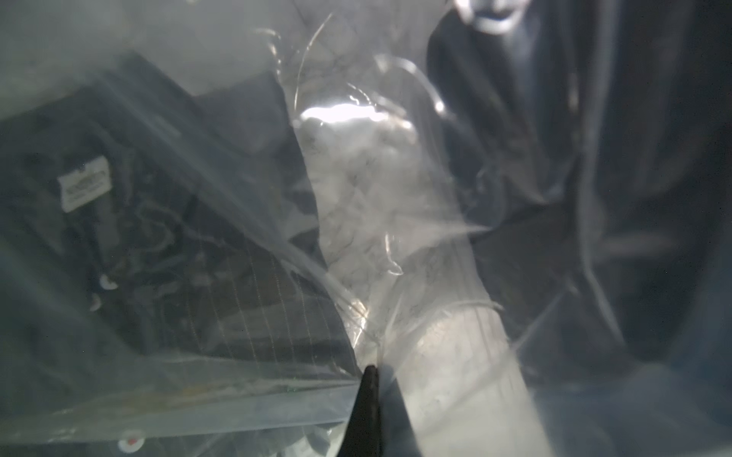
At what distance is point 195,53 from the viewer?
7.06 inches

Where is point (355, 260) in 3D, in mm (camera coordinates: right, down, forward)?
(-16, 23, 219)

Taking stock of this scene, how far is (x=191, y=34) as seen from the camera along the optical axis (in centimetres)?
17.9

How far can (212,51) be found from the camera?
182mm

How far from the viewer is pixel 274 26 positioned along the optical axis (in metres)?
0.192

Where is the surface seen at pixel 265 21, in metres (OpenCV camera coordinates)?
(-0.081, -0.147, 0.190)

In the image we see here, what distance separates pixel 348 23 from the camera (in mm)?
204

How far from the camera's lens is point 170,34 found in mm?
176

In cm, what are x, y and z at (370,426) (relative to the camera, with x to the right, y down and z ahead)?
(-0.1, 4.8, 6.7)

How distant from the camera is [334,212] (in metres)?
0.212

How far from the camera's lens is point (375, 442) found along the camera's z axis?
72 millimetres

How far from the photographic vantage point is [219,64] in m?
0.183
